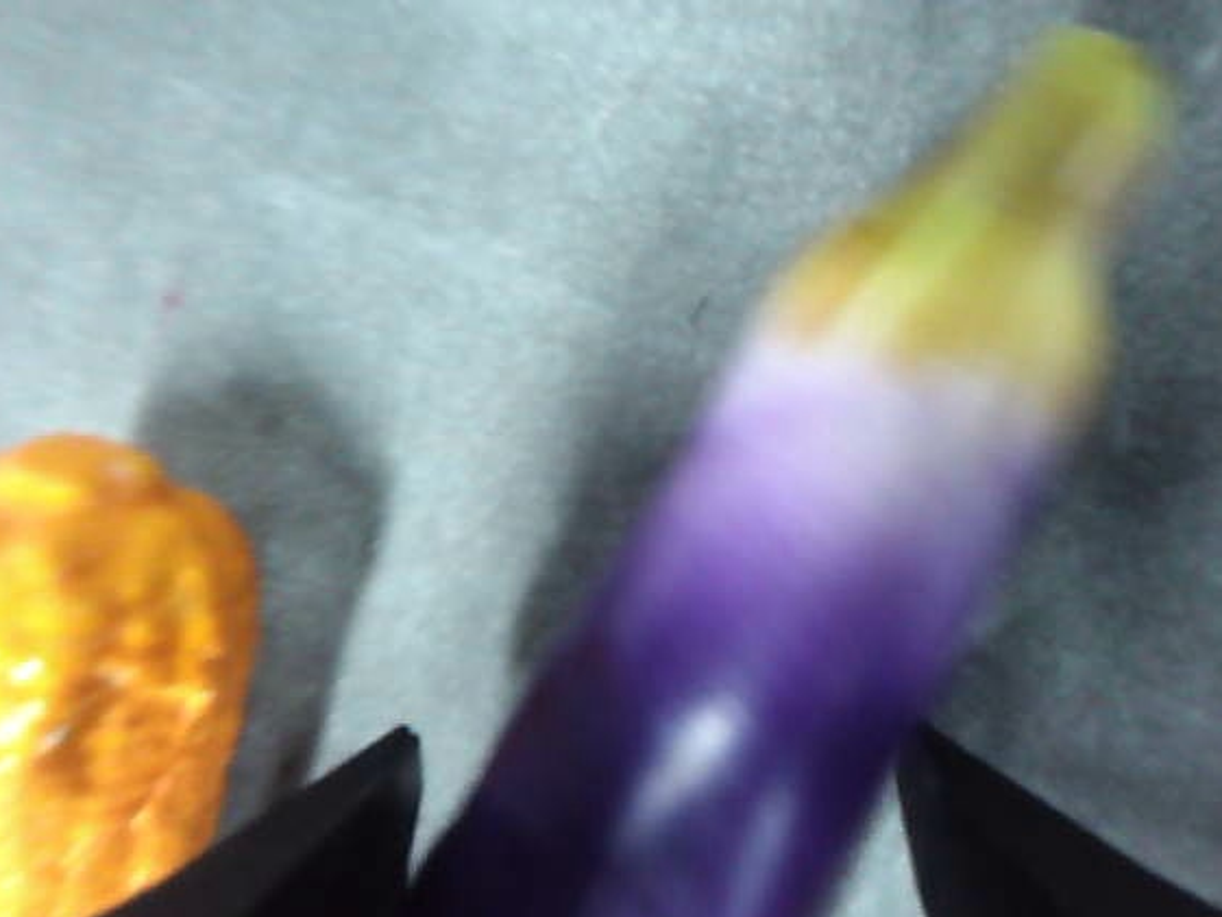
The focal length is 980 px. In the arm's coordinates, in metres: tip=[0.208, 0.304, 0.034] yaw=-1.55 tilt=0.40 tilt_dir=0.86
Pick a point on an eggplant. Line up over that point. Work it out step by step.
Eggplant: at (626, 887)
Going straight down, the gripper lands at: (663, 755)
Error right in the picture ≈ 0.008 m, after correcting for the viewing angle (in raw pixels, the point is left of the landing spot)
Error up in the picture ≈ 0.001 m
Picture right, in the arm's axes = (cos(yaw), sin(yaw)) = (cos(-1.55), sin(-1.55)) = (0.021, -1.000)
Picture up, in the arm's axes = (-sin(yaw), cos(yaw)) = (1.000, 0.021)
Move = error right × picture right + error up × picture up = 0.008 × (0.021, -1.000) + 0.001 × (1.000, 0.021) = (0.001, -0.008) m
New position = tip + move = (0.208, 0.304) + (0.001, -0.008) = (0.209, 0.296) m
Distance to move = √(0.001² + (-0.008)²) = 0.008 m
Lined up to begin with (within 0.02 m)? 0.008 < 0.02, so yes
